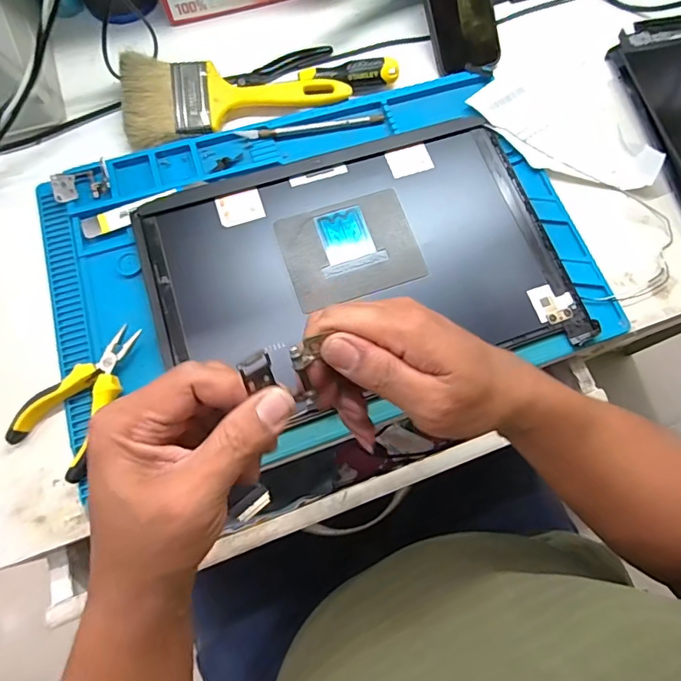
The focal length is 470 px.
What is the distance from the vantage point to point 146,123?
45.9 cm

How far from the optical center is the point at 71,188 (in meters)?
0.45

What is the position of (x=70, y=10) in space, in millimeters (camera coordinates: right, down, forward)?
(-296, -366, 516)

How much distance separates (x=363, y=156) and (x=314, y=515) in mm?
332

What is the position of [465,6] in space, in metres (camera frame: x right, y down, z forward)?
(0.195, -0.521, 0.683)

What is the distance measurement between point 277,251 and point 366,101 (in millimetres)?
198

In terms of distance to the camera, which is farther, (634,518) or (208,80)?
(208,80)

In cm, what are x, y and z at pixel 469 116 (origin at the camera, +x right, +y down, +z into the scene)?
(13.5, -23.4, 46.5)

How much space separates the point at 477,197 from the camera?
0.45m

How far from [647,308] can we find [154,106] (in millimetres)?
509

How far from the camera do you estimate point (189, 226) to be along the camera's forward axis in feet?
1.44

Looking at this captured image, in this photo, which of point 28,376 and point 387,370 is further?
point 28,376

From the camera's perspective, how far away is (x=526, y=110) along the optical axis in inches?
21.68

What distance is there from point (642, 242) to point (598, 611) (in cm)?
34.2

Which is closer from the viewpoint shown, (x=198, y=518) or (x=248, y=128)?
(x=198, y=518)

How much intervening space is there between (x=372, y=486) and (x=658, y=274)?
1.087 feet

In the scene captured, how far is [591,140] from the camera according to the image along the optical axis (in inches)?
19.45

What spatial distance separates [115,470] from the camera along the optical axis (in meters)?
0.24

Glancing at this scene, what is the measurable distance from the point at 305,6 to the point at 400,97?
179 mm

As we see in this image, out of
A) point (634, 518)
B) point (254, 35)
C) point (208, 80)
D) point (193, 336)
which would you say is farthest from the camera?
point (254, 35)

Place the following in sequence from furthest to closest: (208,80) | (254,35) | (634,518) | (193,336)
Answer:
(254,35)
(208,80)
(193,336)
(634,518)

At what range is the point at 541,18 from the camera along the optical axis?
1.864 feet

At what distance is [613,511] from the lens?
1.081ft
